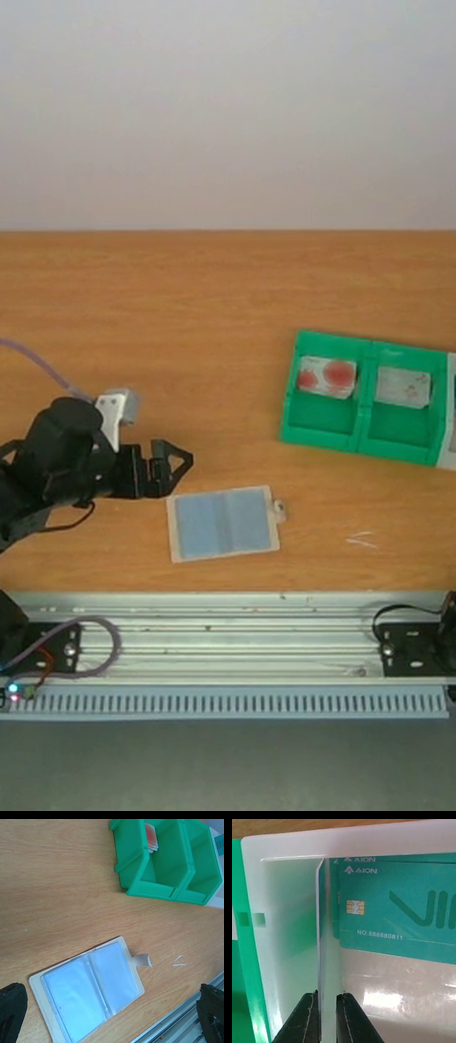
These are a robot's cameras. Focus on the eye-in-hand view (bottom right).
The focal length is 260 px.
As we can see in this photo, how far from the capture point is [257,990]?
127 millimetres

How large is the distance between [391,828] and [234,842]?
6.5 centimetres

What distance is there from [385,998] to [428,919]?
0.249 feet

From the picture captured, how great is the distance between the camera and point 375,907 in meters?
0.151

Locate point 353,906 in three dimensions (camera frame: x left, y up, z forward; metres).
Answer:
(-0.005, 0.015, 0.156)

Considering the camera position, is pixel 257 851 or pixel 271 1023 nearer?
pixel 257 851

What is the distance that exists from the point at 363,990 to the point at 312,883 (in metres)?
0.096

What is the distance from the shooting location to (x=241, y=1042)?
0.216m

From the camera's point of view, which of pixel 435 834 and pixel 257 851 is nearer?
pixel 435 834

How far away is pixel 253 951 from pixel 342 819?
101mm

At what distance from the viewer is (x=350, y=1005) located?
0.082m

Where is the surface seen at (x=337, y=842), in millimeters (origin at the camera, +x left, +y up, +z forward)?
(2, 31, 91)

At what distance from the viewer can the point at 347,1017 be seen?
0.075 m

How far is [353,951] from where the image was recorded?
189 mm

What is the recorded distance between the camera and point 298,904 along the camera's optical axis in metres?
0.129

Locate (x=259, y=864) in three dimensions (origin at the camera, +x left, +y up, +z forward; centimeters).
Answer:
(3.4, 2.7, 10.4)

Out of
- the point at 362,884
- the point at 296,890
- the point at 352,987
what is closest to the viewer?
the point at 296,890

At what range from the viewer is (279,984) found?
0.122 metres

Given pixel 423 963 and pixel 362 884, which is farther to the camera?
pixel 423 963

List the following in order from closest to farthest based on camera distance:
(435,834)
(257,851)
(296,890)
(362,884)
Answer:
(435,834) < (257,851) < (296,890) < (362,884)

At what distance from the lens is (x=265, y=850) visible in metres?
0.101

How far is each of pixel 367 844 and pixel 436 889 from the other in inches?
2.51

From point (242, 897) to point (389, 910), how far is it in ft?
0.259
